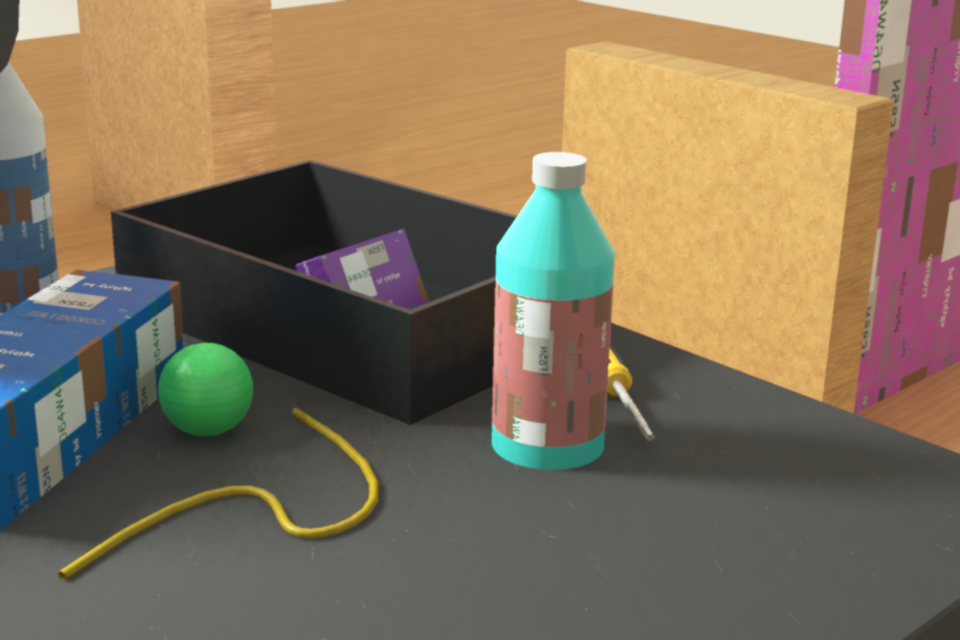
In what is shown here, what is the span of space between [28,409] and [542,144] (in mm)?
3528

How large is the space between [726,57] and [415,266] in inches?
185.74

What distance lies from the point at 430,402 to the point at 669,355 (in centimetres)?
19.6

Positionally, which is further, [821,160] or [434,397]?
[821,160]

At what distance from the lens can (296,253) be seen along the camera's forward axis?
117.9cm

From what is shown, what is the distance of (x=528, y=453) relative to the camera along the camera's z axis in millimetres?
836

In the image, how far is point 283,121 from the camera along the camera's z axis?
442.5 centimetres

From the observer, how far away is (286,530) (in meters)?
0.762

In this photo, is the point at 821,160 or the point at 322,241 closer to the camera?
the point at 322,241

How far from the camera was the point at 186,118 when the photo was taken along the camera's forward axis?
3.178 meters

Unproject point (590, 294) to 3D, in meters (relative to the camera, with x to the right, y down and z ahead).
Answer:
(0.063, -0.014, 0.802)

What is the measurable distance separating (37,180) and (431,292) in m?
0.302

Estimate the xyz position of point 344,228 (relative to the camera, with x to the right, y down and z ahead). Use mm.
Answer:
(-112, -76, 1169)

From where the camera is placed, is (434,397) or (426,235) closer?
(434,397)

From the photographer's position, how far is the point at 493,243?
106.6cm

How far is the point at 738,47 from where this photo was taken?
18.744ft

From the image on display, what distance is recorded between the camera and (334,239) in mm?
1181
